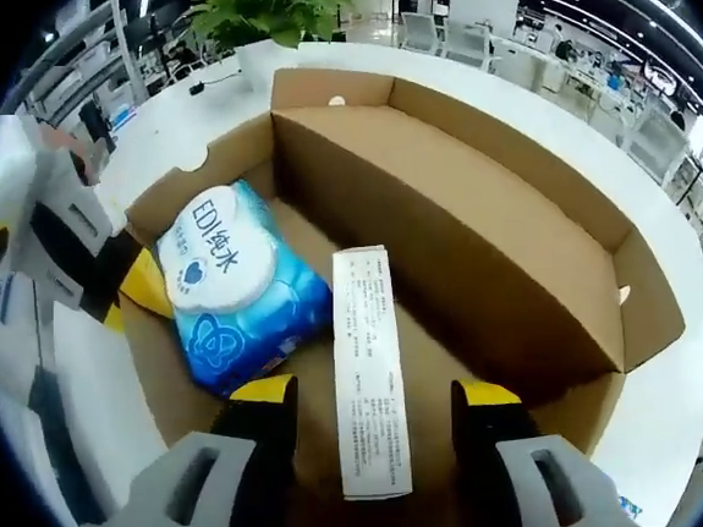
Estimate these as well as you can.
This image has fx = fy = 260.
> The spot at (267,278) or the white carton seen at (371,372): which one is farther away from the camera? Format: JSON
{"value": "spot at (267,278)"}
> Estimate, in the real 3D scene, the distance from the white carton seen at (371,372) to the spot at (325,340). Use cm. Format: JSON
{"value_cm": 7.5}
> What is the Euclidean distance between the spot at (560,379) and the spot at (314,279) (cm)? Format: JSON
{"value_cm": 14.4}
